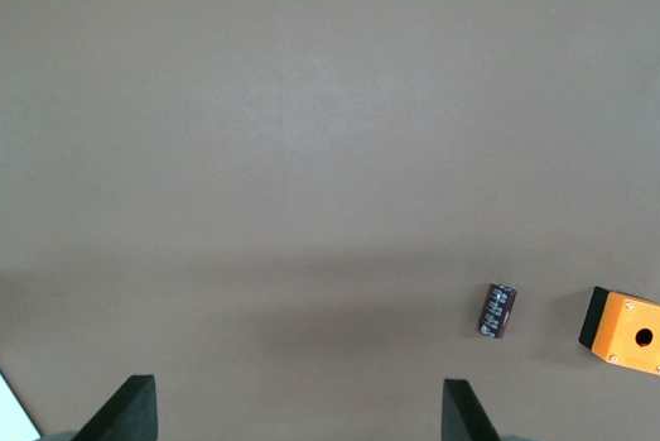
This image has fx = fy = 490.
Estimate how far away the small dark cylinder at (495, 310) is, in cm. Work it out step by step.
Physical span ≈ 6.5 cm
Opposite edges: (487, 336), (504, 286)
Span in pixels = √((504 − 487)² + (336 − 286)²) = 53 px
Distance from the camera = focal length × physical span ÷ span in pixels = 490 × 6.5 ÷ 53 = 60.1 cm
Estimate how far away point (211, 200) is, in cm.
59.8
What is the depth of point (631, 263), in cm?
61.4
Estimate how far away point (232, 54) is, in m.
0.582
